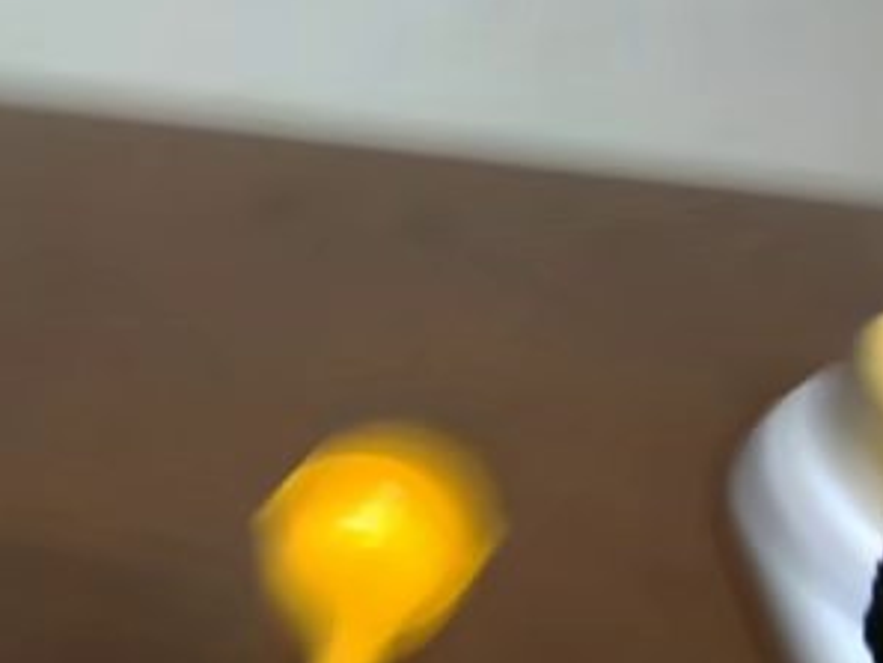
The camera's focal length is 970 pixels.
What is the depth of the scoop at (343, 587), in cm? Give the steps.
True size: about 6.5 cm
Opposite edges: (256, 536), (425, 635)
Size in pixels = sqrt((425 - 256)^2 + (635 - 536)^2) = 196 px
Distance = focal length * true size / size in pixels = 970 * 6.5 / 196 = 32.2 cm
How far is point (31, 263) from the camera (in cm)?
43.8
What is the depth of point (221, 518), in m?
0.323
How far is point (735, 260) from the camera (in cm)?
55.3
